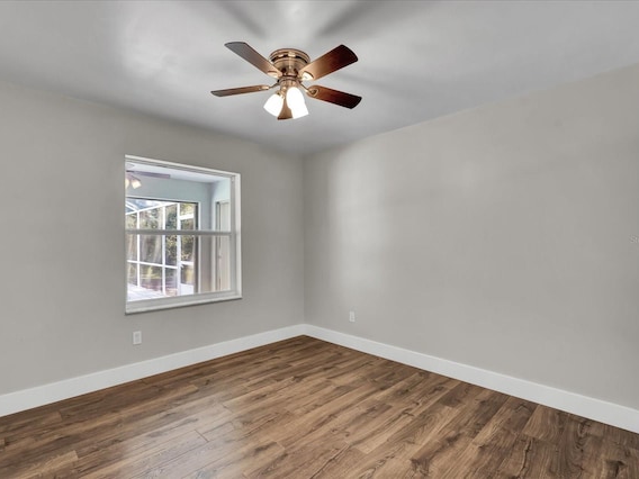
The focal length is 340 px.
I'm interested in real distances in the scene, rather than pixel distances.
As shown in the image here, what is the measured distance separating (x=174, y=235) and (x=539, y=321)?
347 centimetres

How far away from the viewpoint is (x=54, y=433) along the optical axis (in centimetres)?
228

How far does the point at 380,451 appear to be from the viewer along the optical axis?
2.13 metres

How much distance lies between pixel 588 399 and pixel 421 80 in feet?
8.70

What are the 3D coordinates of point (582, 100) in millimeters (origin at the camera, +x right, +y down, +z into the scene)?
(1940, -1027, 2560)

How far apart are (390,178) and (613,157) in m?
1.84

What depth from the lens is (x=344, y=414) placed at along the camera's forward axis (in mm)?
2576

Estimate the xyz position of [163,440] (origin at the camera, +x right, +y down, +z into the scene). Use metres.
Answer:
(-1.02, 1.32, 2.21)

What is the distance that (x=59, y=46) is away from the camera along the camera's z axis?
6.81 feet

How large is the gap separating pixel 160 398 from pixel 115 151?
2212 mm

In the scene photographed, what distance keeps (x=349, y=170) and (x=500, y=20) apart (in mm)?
2382

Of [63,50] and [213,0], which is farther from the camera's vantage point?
[63,50]

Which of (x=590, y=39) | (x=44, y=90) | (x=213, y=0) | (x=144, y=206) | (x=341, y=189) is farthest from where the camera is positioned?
(x=341, y=189)

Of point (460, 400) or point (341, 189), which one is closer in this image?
point (460, 400)

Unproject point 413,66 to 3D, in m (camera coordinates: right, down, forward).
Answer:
(0.65, -1.21, 2.39)

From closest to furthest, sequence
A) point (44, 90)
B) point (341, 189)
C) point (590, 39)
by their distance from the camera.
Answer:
point (590, 39), point (44, 90), point (341, 189)

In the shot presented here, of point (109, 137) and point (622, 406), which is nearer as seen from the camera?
point (622, 406)

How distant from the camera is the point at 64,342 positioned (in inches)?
109

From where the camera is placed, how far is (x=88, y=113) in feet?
9.56

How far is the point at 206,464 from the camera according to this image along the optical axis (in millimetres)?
1976

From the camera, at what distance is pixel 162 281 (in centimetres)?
352

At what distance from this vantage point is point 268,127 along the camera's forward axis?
3.60 meters

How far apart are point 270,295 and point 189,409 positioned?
187cm
